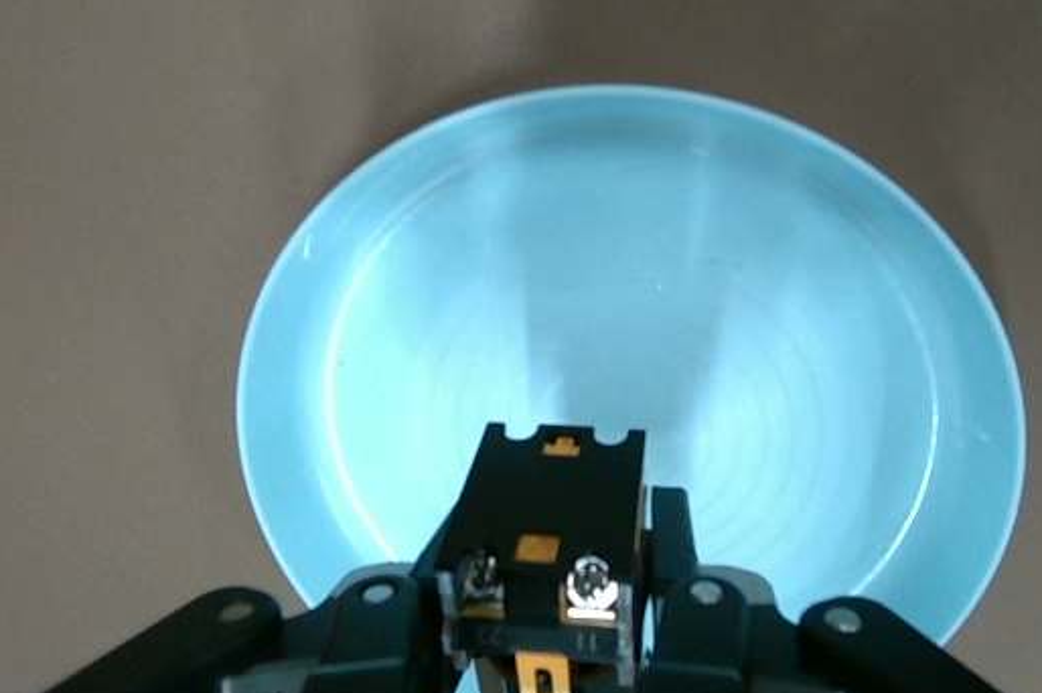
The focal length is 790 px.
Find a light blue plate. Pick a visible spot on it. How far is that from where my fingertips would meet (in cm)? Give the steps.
Where the fingertips would meet: at (569, 559), depth ≈ 16.4 cm
Light blue plate: at (674, 264), depth ≈ 18.0 cm
Forward = object depth − fingertip depth = 18.0 − 16.4 = 1.6 cm
Right of the fingertips ≈ 2.3 cm
Down from the fingertips ≈ -6.2 cm
Total distance = √(forward² + right² + down²) = √(1.6² + 2.3² + (-6.2)²) = 6.8 cm
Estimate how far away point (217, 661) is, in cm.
10.0
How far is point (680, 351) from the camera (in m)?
0.189
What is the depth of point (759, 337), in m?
0.185
